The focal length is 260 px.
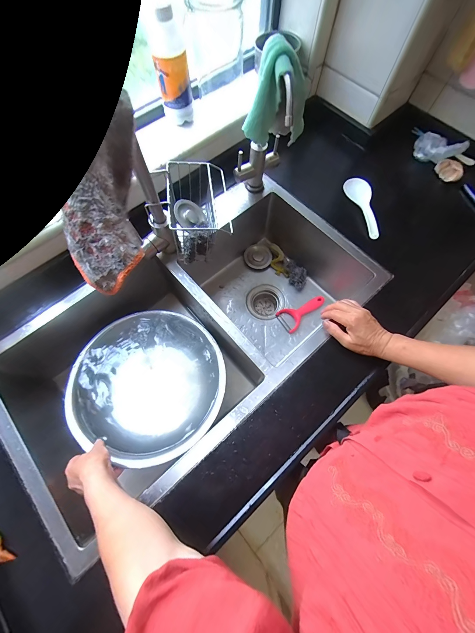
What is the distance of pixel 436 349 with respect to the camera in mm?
420

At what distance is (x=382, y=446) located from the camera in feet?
0.88

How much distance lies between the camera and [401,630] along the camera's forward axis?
14.7 centimetres

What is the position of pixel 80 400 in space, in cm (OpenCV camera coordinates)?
(-33.5, 17.8, 54.4)

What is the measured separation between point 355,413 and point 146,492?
941 mm

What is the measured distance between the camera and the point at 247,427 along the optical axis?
456 mm

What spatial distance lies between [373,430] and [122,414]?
1.556 ft

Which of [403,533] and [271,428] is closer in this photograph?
[403,533]

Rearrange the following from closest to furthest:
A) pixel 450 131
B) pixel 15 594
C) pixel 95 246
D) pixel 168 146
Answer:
pixel 95 246, pixel 15 594, pixel 168 146, pixel 450 131

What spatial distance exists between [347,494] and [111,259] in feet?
1.03

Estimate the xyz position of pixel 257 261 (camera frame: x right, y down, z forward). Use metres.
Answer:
(0.057, -0.162, 0.765)

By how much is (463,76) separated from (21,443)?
1.15 m

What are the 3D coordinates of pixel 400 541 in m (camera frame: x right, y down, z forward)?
(0.116, 0.161, 0.188)

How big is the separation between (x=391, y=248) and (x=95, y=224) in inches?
31.54

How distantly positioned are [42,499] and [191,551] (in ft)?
0.95

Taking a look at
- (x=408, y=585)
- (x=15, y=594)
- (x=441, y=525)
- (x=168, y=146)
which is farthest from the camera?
(x=168, y=146)

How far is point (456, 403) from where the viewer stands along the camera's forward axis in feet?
0.84

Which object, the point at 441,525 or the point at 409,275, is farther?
the point at 409,275

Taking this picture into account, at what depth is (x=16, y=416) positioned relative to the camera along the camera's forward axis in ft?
1.56

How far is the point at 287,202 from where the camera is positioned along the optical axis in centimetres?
63.2

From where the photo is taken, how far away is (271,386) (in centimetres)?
48.0

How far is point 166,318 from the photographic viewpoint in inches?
24.94

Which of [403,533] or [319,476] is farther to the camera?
[319,476]
